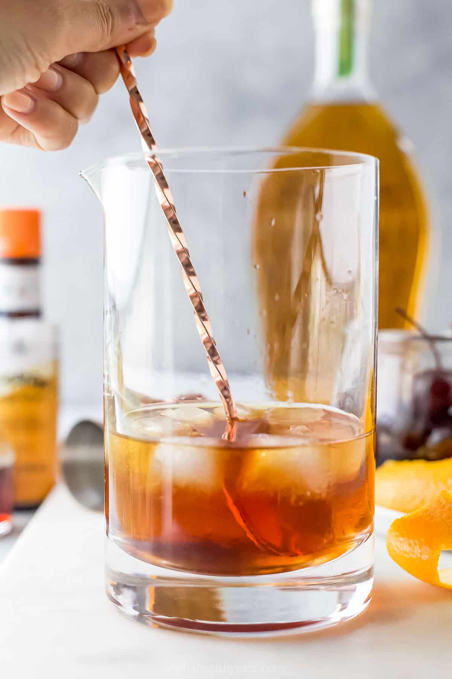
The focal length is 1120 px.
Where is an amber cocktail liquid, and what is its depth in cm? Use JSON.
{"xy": [239, 488], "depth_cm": 35.4}
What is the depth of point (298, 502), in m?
0.358
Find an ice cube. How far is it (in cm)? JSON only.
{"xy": [301, 468], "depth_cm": 35.8}
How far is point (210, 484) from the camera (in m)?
0.356
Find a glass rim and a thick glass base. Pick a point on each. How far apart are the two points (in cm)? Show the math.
Glass rim: at (234, 152), depth ≈ 35.9 cm
Thick glass base: at (242, 596), depth ≈ 35.2 cm
Gap across the image ≈ 14.1 cm
Depth gap = 35.9 - 35.2 = 0.7 cm
Distance = √(gap across the image² + depth gap²) = √(14.1² + 0.7²) = 14.1 cm
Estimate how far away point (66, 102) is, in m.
0.463
